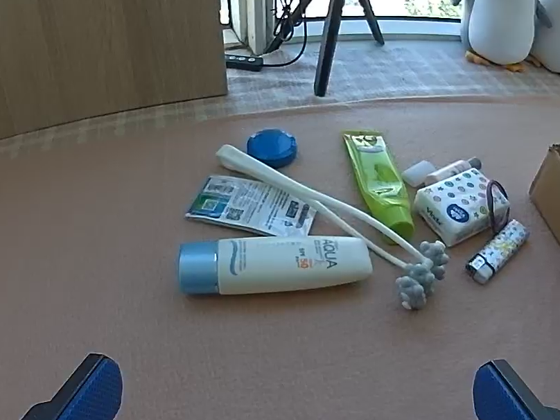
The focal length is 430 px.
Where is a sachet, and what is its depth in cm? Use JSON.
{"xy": [251, 206], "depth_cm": 36.7}
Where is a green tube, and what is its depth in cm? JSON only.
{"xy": [378, 181], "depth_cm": 38.5}
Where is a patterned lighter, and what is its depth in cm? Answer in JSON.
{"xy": [497, 251], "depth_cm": 33.9}
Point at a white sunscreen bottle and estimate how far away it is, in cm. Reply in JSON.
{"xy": [274, 265], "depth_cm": 30.6}
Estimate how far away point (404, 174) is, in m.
0.401
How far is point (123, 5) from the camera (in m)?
0.399
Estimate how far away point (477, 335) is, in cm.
29.9
